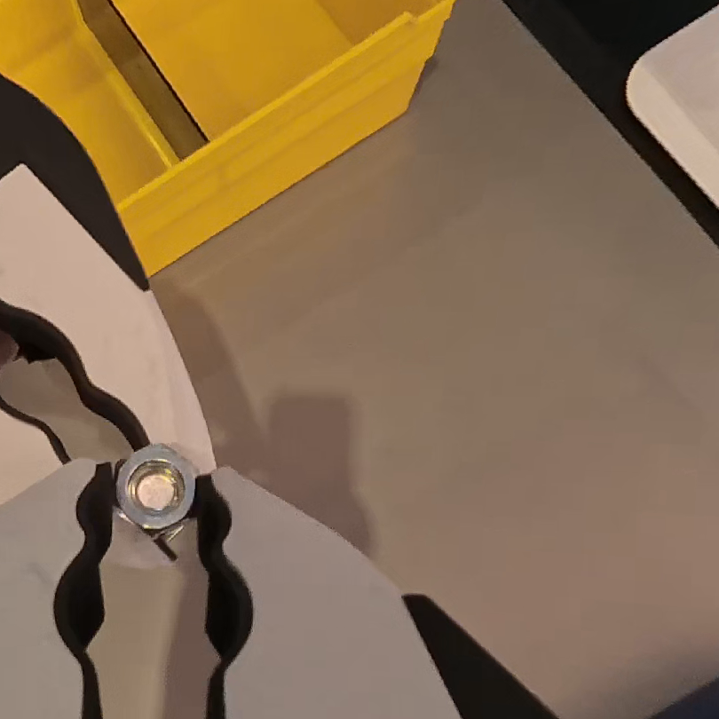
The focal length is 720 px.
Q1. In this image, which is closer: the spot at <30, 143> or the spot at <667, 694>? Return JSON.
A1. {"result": "spot at <30, 143>"}

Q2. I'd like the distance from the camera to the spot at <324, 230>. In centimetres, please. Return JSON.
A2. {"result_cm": 48.4}

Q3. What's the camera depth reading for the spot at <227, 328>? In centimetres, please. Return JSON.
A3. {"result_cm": 45.6}

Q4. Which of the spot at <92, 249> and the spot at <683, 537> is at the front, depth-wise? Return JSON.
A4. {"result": "spot at <92, 249>"}

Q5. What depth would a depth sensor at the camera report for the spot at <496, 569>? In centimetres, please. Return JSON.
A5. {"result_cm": 42.2}

